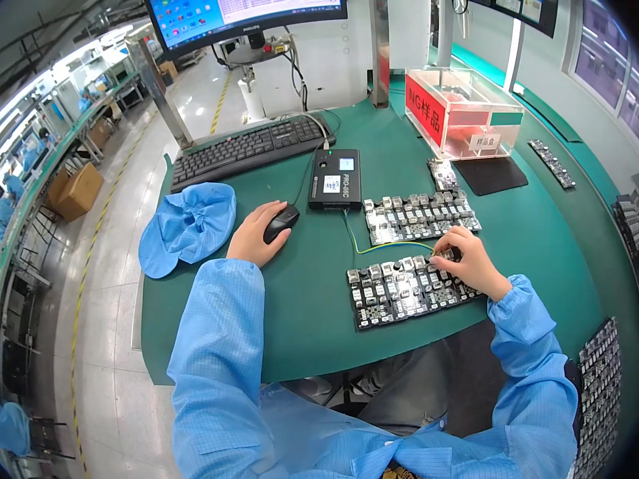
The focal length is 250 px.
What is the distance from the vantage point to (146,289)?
1.370 ft

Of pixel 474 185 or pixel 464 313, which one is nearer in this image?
pixel 464 313

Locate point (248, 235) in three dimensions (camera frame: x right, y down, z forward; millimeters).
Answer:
(-119, -7, 401)

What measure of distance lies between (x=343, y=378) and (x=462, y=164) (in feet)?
2.865

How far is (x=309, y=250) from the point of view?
43.8 centimetres

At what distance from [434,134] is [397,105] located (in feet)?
0.881

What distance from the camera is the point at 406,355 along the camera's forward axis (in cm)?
62.7

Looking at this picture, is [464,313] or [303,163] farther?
[303,163]

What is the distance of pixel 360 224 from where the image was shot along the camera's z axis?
1.471ft

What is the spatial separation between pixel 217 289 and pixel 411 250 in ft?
1.063

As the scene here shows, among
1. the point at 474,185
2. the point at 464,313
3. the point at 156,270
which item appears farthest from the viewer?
the point at 474,185

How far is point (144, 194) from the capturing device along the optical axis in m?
1.754

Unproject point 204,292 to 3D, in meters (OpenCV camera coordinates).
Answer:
(-0.179, 0.084, 0.349)

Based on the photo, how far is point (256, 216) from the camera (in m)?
0.413

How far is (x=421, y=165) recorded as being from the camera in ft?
1.703

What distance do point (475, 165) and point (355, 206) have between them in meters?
0.363

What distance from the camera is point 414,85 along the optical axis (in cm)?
53.5

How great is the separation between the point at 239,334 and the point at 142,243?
329 mm

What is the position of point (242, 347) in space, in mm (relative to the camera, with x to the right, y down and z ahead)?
(-111, 159, 324)

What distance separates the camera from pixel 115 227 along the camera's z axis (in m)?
1.516

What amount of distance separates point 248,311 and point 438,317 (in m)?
0.291

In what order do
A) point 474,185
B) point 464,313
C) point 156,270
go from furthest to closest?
point 474,185 → point 156,270 → point 464,313
